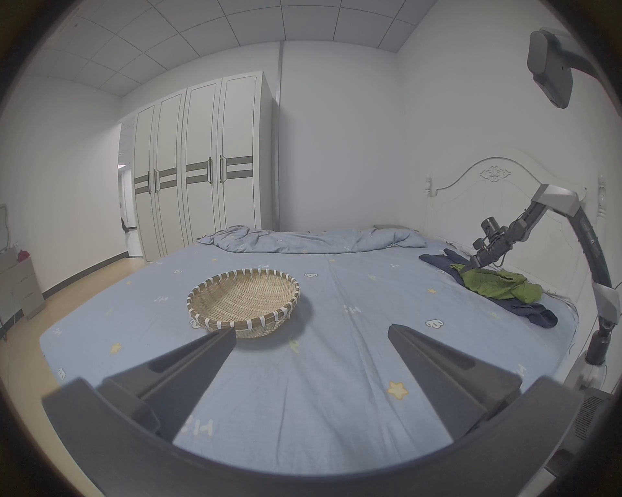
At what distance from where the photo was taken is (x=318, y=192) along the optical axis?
182.9 cm

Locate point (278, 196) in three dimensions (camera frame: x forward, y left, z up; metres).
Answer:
(1.822, 0.379, 0.581)

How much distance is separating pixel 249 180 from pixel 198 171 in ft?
1.695

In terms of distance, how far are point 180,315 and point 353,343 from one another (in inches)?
17.84

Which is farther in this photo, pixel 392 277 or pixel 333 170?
pixel 333 170

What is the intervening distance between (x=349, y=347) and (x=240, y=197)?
1391 millimetres

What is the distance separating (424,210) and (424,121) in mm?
906

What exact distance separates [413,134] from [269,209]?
179.7 centimetres

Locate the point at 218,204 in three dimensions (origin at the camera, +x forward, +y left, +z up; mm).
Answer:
(1345, 825, 395)

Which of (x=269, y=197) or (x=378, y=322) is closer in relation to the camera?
(x=378, y=322)

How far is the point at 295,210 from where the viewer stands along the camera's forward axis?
1881 mm

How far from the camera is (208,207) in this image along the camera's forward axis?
134.7 centimetres

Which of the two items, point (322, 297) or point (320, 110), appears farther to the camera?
point (320, 110)

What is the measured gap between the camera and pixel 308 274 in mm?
655

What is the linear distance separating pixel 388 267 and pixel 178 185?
1.831 m

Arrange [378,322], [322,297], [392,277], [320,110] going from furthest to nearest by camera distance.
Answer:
[320,110], [392,277], [322,297], [378,322]

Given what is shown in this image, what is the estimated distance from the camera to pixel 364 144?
1.669m

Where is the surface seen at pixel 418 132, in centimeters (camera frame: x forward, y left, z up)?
(134.4, -111.3, 120.9)

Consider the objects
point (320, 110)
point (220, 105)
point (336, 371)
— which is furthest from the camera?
point (320, 110)

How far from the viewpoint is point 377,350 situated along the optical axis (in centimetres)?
29.8

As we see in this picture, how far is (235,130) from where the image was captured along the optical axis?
1.165 m

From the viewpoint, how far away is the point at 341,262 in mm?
773

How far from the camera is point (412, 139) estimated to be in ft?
4.876
